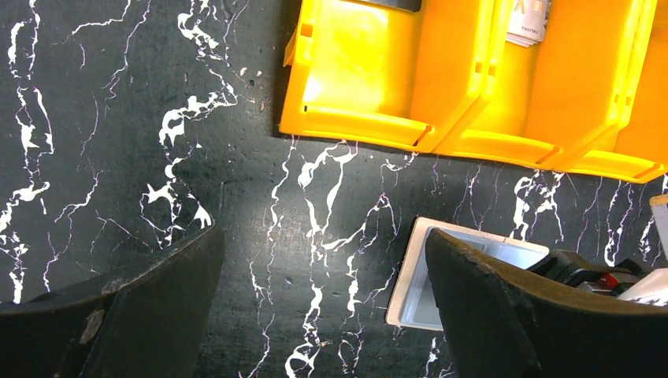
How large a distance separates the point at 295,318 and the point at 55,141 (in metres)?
0.224

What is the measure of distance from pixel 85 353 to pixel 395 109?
0.264 m

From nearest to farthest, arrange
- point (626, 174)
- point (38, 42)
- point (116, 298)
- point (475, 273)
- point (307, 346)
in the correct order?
point (116, 298) → point (475, 273) → point (38, 42) → point (307, 346) → point (626, 174)

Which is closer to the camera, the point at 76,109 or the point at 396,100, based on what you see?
the point at 76,109

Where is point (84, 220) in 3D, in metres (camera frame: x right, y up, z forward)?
(-0.175, -0.020, 0.243)

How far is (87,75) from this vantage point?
0.754ft

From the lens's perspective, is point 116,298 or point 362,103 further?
point 362,103

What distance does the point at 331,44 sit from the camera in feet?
0.867

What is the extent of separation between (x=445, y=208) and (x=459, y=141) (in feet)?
0.255

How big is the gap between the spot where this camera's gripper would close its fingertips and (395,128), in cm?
12.7

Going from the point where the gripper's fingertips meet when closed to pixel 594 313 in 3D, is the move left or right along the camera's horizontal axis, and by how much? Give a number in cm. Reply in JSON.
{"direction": "right", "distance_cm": 4.6}

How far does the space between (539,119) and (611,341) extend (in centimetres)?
30.3

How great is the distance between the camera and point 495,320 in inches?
3.41

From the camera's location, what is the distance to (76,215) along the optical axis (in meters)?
0.241

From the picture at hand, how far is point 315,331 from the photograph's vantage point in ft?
0.988

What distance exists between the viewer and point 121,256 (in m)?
0.252

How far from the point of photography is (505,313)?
82 mm

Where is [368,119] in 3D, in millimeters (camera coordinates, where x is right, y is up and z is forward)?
(28, 51, 237)

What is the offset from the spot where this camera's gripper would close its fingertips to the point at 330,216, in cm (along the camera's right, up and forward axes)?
(0.4, -0.2, 13.9)

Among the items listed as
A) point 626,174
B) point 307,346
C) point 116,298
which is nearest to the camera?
point 116,298

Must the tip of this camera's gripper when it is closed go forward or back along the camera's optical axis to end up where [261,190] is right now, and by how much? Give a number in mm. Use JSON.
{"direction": "forward", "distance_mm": 122}

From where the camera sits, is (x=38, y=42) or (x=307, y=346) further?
(x=307, y=346)

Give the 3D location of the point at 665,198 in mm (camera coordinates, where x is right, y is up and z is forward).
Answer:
(181, -3, 180)

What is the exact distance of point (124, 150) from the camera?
24.2 centimetres

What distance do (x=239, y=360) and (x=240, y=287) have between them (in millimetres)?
66

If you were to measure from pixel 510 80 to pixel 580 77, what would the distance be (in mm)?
55

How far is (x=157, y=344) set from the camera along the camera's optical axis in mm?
92
